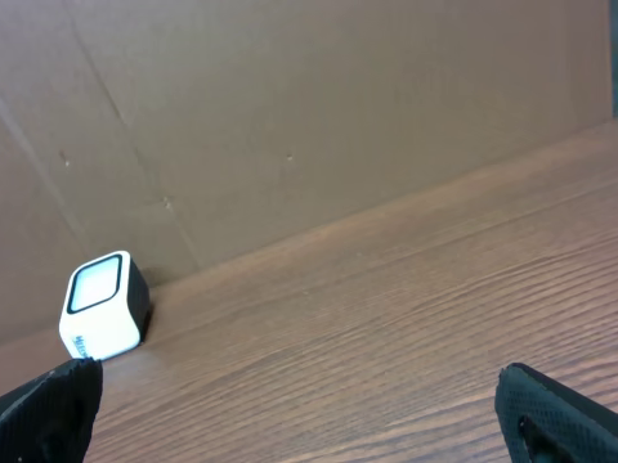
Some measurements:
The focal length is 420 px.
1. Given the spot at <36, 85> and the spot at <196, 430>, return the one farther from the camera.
The spot at <36, 85>, it's more distant.
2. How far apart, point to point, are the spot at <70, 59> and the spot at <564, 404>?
They're about 63.4 cm apart.
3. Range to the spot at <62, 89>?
Somewhere near 54.4 cm.
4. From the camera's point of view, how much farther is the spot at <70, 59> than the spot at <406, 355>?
Approximately 17.6 cm.
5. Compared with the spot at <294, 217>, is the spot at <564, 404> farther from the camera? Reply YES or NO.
NO
